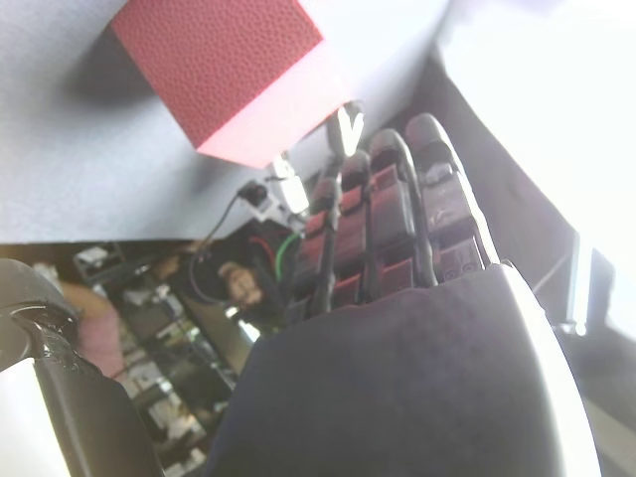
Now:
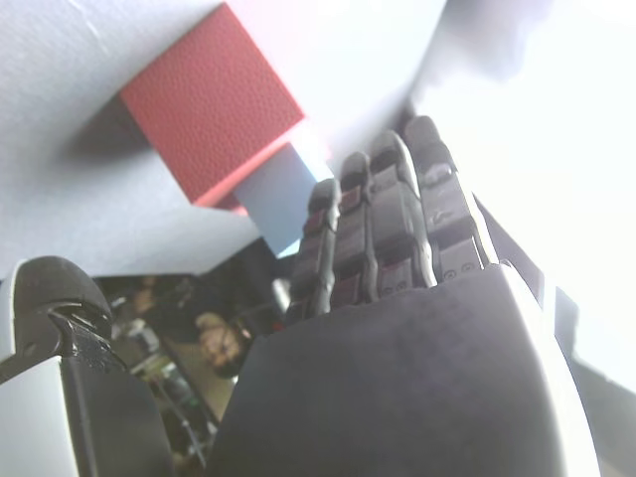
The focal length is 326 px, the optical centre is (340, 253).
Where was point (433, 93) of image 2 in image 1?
[461, 35]
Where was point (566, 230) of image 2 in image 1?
[608, 186]
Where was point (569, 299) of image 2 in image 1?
[607, 261]
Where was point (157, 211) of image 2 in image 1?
[167, 169]
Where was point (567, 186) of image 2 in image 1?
[613, 136]
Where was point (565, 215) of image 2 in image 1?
[608, 169]
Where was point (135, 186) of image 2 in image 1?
[140, 140]
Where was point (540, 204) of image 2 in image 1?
[579, 157]
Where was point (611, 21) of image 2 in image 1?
out of view
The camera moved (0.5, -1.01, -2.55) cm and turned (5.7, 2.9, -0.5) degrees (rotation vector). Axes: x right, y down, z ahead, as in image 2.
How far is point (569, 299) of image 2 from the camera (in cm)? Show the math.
Match in image 1: (607, 261)
Lens distortion: small
Without the rotation = (607, 261) rotated by (-5.7, -2.9, 0.5) degrees = (582, 295)
Parallax in x = 582 - 569 = 13 px
Pixels from centre = 582 - 340 = 242 px
Depth = (focal length × move right - pixels from centre × move ahead) / parallax = (326 × 0.5 - 242 × (-2.55)) / 13 = (163 - (-617.1)) / 13 = 780.1 / 13 = 60.0 cm
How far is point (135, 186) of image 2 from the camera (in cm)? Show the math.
Match in image 1: (140, 140)
Lens distortion: small
Without the rotation = (140, 140) rotated by (-5.7, -2.9, 0.5) degrees = (124, 170)
Parallax in y = 170 - 186 = -16 px
Pixels from centre = 170 - 253 = -83 px
Depth = (focal length × move down - pixels from centre × move ahead) / parallax = (326 × (-1.01) - (-83) × (-2.55)) / (-16) = (-329.26 - 211.65) / (-16) = -540.91 / (-16) = 33.8 cm
